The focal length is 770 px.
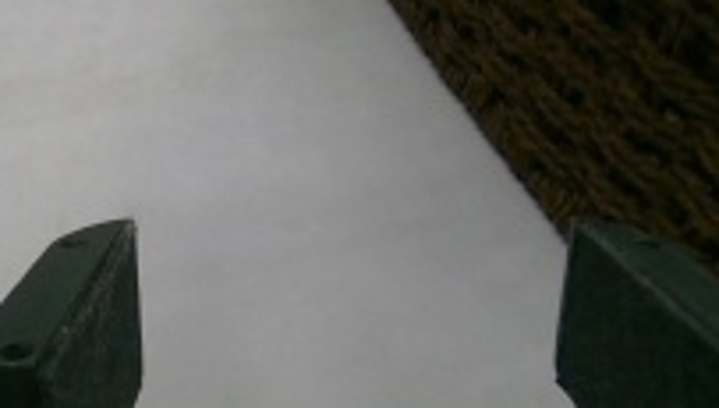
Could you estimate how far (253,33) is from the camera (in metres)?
0.250

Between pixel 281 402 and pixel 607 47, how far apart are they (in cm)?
10.4

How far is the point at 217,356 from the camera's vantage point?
0.167 meters

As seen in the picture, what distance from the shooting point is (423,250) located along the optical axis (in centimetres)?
19.6

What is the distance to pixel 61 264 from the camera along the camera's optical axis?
3.29 inches

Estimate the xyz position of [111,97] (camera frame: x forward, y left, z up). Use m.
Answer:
(0.223, 0.074, 0.032)

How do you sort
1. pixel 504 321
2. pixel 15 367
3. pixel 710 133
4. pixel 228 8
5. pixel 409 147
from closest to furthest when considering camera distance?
pixel 15 367 < pixel 710 133 < pixel 504 321 < pixel 409 147 < pixel 228 8

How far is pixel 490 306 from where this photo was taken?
0.186 m

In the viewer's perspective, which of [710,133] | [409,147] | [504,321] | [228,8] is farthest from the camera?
[228,8]

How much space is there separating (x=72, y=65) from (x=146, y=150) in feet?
0.154

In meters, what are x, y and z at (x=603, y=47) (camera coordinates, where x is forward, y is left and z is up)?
(0.176, -0.053, 0.034)

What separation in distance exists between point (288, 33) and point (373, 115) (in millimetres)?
47

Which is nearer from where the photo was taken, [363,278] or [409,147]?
[363,278]

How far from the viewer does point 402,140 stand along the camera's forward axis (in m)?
0.223

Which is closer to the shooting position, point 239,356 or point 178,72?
point 239,356

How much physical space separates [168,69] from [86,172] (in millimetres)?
49

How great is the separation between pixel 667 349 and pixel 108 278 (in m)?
0.060

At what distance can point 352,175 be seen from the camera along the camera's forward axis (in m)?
0.211

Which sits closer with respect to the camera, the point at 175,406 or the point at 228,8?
the point at 175,406

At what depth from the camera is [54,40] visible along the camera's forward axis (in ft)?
0.782

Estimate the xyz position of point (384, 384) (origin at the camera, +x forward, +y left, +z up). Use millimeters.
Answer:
(168, -5, -39)

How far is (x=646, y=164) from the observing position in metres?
0.171

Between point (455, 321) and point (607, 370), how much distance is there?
3.50 inches
